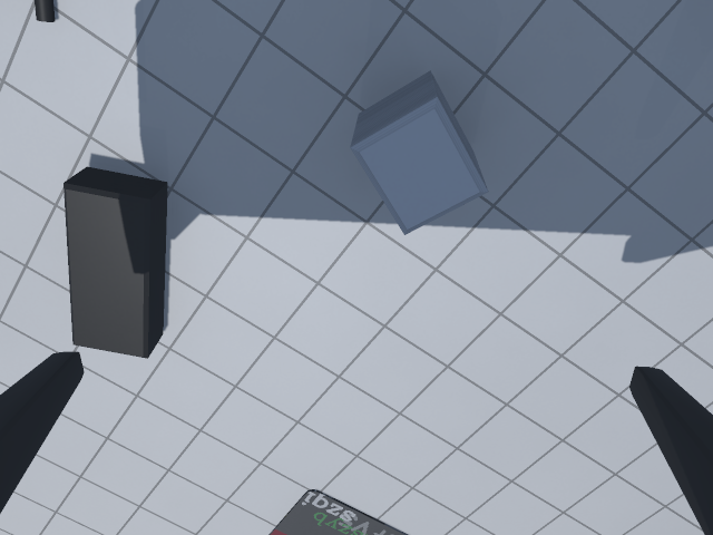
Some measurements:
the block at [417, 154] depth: 10.9 centimetres
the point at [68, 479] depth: 19.8 centimetres
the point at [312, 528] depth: 20.0 centimetres
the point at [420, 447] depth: 18.1 centimetres
